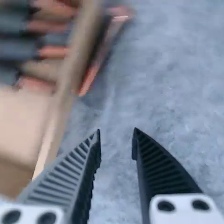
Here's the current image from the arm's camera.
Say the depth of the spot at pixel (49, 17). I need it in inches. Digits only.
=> 6.5
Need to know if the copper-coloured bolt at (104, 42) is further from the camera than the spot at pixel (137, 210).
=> No.
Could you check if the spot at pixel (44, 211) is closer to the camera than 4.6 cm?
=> No.
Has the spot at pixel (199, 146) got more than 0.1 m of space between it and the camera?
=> Yes.
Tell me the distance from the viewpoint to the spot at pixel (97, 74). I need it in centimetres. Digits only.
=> 17.2
